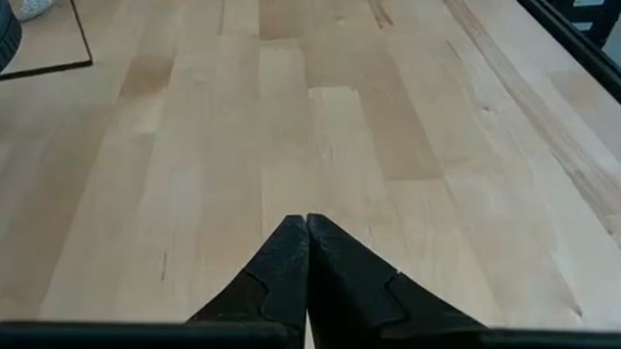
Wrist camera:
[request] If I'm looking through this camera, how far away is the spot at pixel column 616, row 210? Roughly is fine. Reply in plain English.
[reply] The distance between the lens and the spot at pixel column 616, row 210 is 0.34 m.
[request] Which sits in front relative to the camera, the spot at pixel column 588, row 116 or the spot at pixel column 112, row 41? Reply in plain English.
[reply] Of the spot at pixel column 588, row 116 and the spot at pixel column 112, row 41, the one in front from the camera's view is the spot at pixel column 588, row 116.
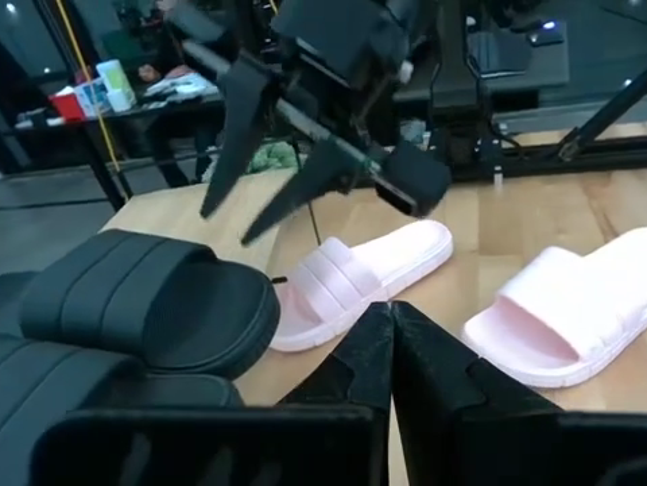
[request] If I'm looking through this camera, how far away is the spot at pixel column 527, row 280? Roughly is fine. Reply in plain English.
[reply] The distance between the lens and the spot at pixel column 527, row 280 is 0.37 m.
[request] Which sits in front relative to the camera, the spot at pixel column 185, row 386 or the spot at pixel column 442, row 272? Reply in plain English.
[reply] Of the spot at pixel column 185, row 386 and the spot at pixel column 442, row 272, the one in front from the camera's view is the spot at pixel column 185, row 386.
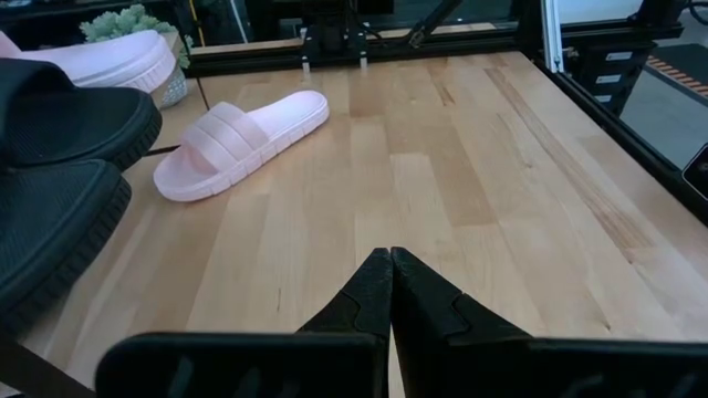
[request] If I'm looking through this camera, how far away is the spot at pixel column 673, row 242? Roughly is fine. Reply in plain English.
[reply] The distance between the lens and the spot at pixel column 673, row 242 is 0.32 m.
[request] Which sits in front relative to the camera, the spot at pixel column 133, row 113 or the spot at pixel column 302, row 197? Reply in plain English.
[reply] Of the spot at pixel column 133, row 113 and the spot at pixel column 302, row 197, the one in front from the camera's view is the spot at pixel column 133, row 113.
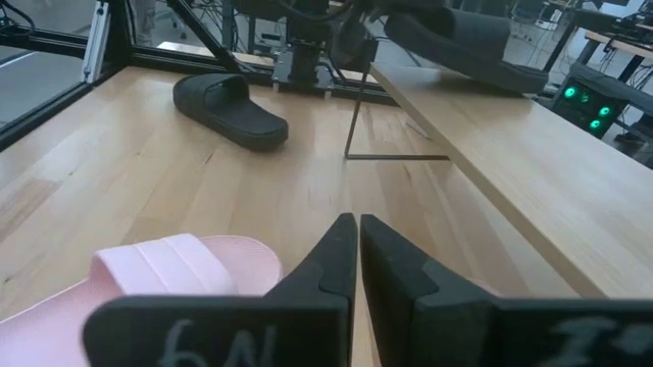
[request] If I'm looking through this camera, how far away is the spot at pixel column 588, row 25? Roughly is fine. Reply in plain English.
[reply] The distance between the lens and the spot at pixel column 588, row 25 is 3.13 m.
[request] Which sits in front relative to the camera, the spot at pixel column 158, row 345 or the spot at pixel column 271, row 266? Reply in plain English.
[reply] Of the spot at pixel column 158, row 345 and the spot at pixel column 271, row 266, the one in front from the camera's view is the spot at pixel column 158, row 345.
